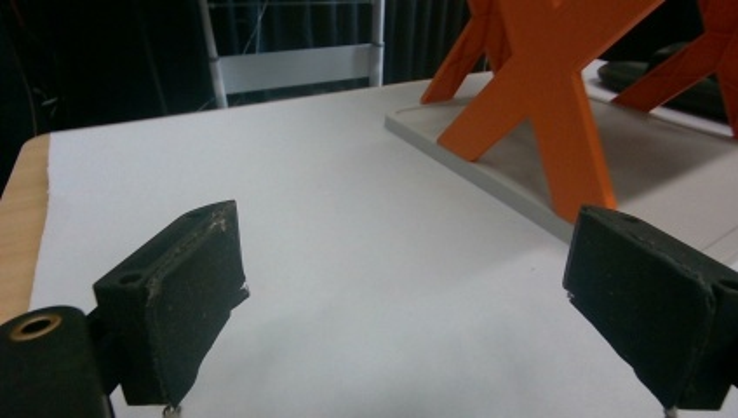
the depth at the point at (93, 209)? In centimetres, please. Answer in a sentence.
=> In this image, the depth of the point at (93, 209) is roughly 22.7 centimetres.
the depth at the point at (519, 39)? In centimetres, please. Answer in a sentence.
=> In this image, the depth of the point at (519, 39) is roughly 20.2 centimetres.
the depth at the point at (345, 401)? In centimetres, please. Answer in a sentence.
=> In this image, the depth of the point at (345, 401) is roughly 13.3 centimetres.
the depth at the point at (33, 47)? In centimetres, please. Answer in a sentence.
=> In this image, the depth of the point at (33, 47) is roughly 148.7 centimetres.
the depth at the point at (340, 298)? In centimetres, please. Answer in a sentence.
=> In this image, the depth of the point at (340, 298) is roughly 17.3 centimetres.
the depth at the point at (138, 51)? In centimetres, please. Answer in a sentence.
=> In this image, the depth of the point at (138, 51) is roughly 169.0 centimetres.
